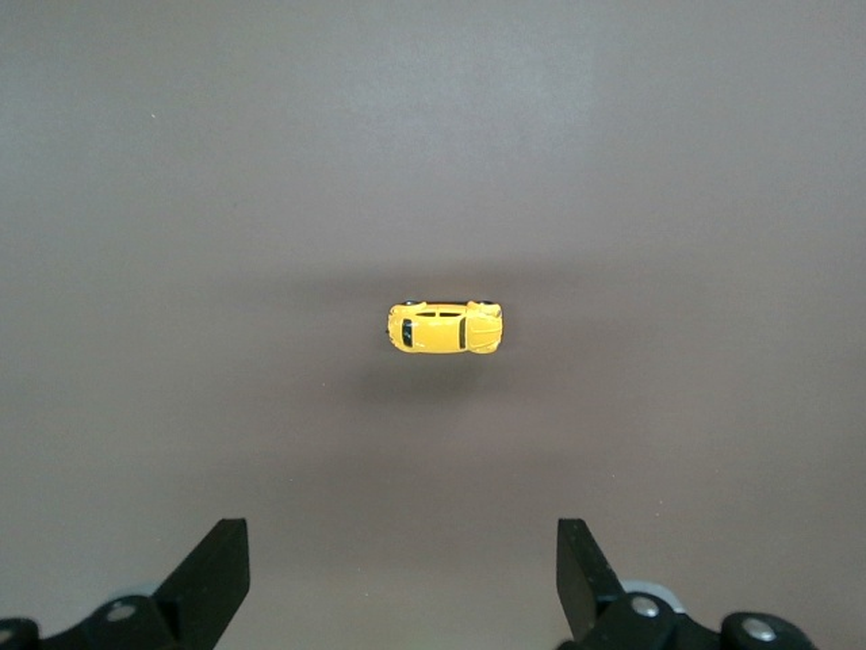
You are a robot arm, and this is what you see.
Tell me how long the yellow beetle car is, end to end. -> 105 mm.
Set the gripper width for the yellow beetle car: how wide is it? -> 48 mm.
